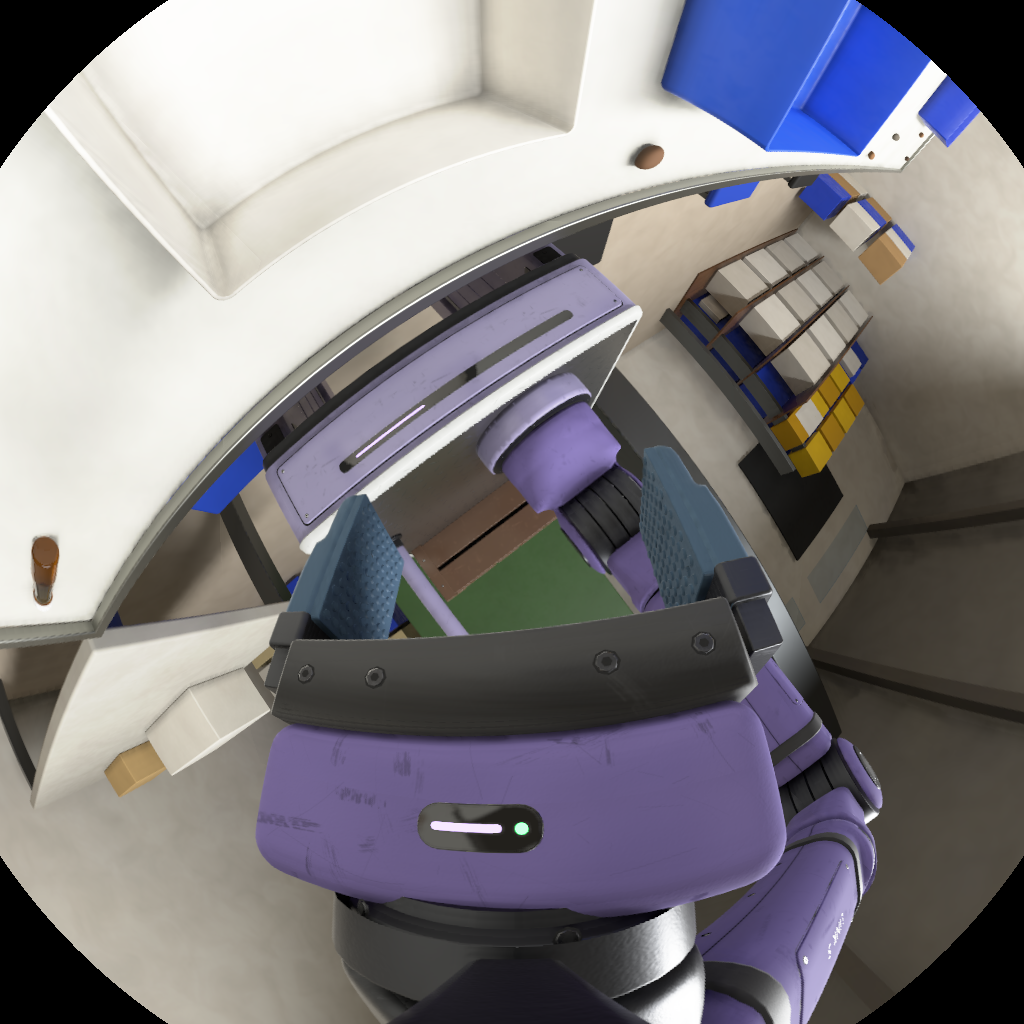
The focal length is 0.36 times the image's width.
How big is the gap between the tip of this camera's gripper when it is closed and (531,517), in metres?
0.75

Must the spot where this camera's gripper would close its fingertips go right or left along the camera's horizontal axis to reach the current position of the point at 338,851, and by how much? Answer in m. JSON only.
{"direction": "left", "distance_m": 0.027}

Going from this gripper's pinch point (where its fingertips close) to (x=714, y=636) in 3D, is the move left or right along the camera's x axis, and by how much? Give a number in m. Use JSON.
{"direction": "right", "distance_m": 0.037}

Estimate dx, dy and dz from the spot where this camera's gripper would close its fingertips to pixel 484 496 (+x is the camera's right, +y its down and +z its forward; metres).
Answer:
(-0.065, -0.037, 0.764)

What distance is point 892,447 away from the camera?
4.16m

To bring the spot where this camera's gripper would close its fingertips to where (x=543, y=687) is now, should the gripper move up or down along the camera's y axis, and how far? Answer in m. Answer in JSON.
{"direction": "down", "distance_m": 0.030}

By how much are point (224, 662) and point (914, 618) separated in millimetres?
6128

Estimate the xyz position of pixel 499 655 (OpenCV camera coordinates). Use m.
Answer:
(-0.002, 0.026, 0.063)

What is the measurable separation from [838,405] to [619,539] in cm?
547.4

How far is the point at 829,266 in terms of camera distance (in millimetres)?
3386

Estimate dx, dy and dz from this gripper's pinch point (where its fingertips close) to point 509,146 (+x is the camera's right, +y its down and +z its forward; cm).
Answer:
(-0.1, -23.5, 2.5)

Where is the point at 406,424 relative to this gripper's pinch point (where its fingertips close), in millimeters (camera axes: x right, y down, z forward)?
(-123, -103, 287)

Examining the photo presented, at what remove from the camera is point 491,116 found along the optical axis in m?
0.16

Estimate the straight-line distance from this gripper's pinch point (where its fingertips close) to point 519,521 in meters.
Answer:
0.75

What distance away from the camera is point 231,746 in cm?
242.1

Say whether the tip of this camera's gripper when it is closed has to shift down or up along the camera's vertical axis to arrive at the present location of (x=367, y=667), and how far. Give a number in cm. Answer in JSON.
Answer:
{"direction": "down", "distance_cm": 3.1}

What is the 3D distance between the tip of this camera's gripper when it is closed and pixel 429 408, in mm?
329

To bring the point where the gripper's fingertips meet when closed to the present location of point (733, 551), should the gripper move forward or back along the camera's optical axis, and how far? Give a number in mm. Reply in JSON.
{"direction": "back", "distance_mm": 55}

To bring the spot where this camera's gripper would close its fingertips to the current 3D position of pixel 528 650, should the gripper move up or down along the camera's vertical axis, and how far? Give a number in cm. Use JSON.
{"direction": "down", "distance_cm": 2.5}

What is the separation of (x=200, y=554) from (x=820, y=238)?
815.9 centimetres
